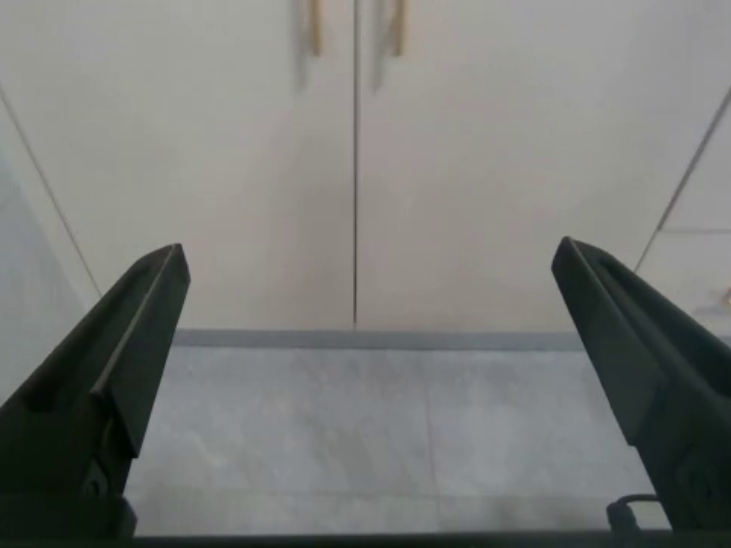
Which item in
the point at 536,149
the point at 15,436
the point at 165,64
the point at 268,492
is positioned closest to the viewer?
the point at 15,436

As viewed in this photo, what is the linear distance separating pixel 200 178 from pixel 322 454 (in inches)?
17.23

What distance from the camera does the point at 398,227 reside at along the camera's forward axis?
0.662 metres

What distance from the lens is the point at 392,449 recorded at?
75.7 centimetres

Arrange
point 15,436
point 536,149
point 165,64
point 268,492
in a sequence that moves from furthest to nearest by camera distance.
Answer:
point 268,492 → point 536,149 → point 165,64 → point 15,436

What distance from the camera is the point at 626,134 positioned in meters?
0.584

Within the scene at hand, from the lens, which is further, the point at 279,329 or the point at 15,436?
the point at 279,329

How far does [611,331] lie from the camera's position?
10.3cm

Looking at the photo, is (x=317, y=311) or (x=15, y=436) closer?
(x=15, y=436)

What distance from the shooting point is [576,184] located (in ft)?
2.058

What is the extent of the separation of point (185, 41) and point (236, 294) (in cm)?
36.0

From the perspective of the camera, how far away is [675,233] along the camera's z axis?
0.688 metres

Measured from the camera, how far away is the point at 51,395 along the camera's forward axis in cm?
7.8

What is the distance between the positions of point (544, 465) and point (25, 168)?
2.667 ft

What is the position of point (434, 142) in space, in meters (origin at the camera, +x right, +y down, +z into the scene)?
(0.078, -0.151, 0.579)

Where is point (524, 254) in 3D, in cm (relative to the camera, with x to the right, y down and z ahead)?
(21.8, -2.6, 70.2)

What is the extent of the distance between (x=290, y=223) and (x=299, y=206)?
0.096 ft

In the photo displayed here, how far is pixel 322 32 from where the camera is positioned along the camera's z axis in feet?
1.612

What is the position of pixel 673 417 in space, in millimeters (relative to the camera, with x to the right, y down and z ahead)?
(52, 24, 87)

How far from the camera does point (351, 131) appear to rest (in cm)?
56.5

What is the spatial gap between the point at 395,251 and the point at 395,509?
1.188ft

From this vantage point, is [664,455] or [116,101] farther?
[116,101]

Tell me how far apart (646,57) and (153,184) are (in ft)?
1.851
